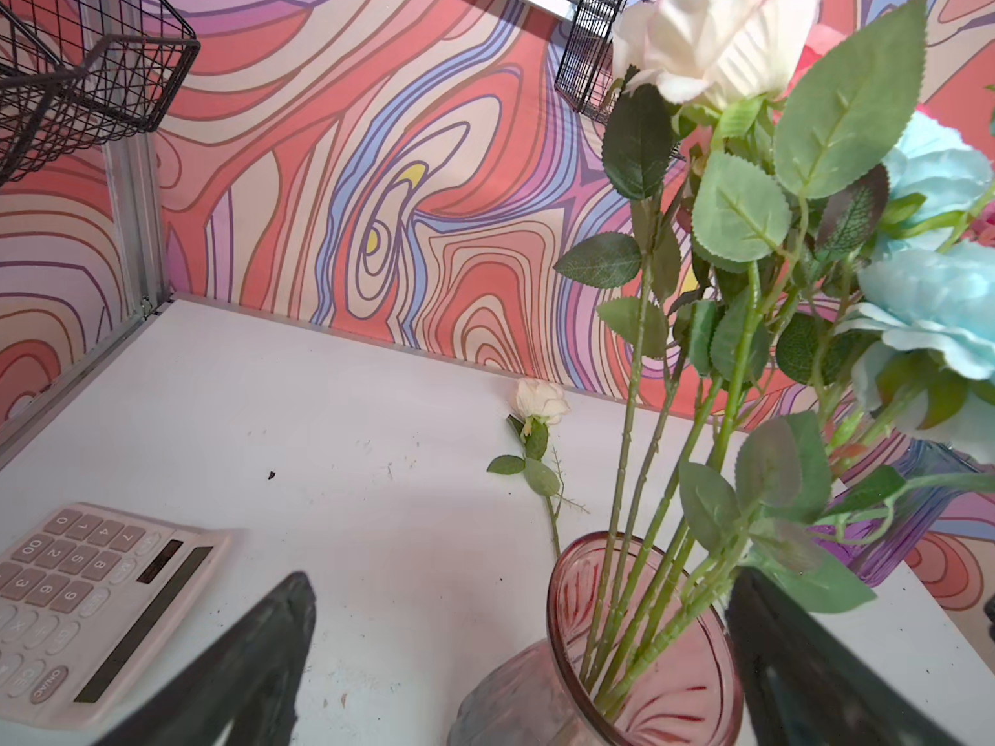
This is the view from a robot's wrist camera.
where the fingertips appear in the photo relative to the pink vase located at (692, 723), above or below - Above.
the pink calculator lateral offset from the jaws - Left: 302 mm.
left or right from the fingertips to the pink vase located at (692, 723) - Right.
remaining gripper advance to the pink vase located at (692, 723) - 43 mm.
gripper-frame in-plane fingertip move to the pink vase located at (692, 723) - Right: 81 mm / down: 143 mm.
